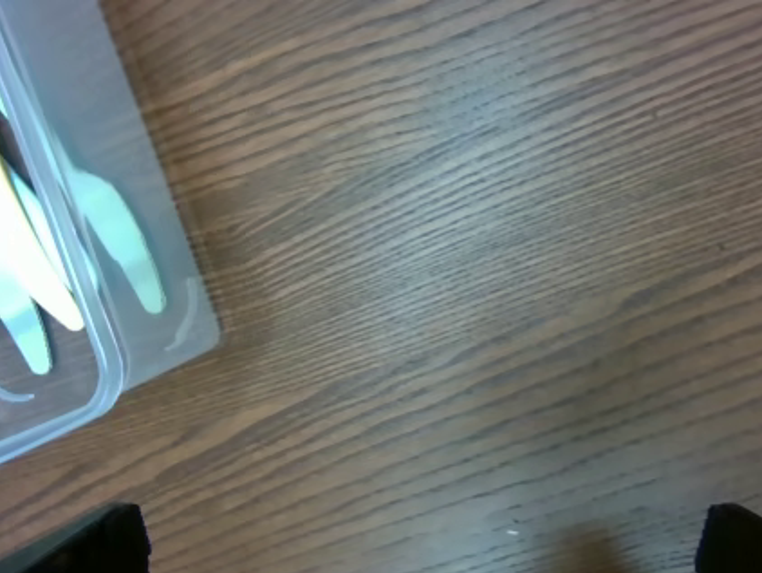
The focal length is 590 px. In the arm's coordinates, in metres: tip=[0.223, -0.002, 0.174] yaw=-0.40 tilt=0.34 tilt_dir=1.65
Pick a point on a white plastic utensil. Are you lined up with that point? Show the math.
White plastic utensil: pixel (8, 297)
Where the gripper would land: (479, 346)
Offset right in the image ~ -0.254 m
Offset up in the image ~ 0.020 m
Image right, in the arm's axes = (cos(yaw), sin(yaw)) = (cos(-0.40), sin(-0.40)) = (0.921, -0.389)
Image up, in the arm's axes = (-sin(yaw), cos(yaw)) = (0.389, 0.921)
Move = offset right * image right + offset up * image up = -0.254 * (0.921, -0.389) + 0.020 * (0.389, 0.921) = (-0.226, 0.117) m
Target = tip + move = (0.223, -0.002) + (-0.226, 0.117) = (-0.003, 0.115) m
Distance to move = sqrt((-0.226)**2 + 0.117**2) = 0.254 m
Lined up (within 0.02 m)? 0.254 >= 0.02, so no
